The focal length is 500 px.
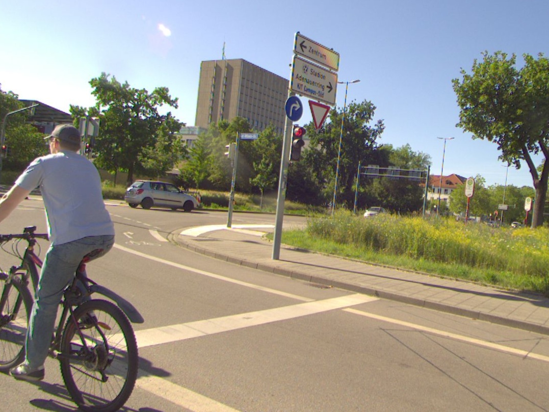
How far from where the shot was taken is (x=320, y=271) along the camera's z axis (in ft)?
36.8

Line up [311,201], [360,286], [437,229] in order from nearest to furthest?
[360,286] → [437,229] → [311,201]

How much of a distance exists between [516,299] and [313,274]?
166 inches

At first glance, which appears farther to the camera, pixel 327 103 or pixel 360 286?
pixel 327 103

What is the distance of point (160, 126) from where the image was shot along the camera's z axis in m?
56.2

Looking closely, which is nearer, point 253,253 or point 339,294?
point 339,294

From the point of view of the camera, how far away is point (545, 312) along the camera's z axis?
8.68 metres

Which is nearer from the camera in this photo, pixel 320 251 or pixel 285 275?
pixel 285 275

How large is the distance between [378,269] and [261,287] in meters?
4.13

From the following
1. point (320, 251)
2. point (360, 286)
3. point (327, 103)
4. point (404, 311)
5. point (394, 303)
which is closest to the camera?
point (404, 311)

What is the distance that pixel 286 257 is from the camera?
12923 millimetres

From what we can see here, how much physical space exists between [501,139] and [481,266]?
1636cm

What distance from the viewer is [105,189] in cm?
367

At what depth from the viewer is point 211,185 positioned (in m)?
77.4

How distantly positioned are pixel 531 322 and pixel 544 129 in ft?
60.5

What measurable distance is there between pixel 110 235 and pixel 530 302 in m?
8.90

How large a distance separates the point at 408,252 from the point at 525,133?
536 inches

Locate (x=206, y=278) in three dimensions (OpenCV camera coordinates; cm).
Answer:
(-125, 130, 959)

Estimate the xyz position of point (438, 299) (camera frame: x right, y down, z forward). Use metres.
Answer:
(3.07, 1.69, 9.15)

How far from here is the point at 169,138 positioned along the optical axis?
2192 inches

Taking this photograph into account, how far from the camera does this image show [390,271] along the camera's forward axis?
12070mm

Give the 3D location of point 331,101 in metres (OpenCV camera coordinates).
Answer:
(1.46, -2.58, 12.80)

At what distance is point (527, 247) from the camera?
13834 mm
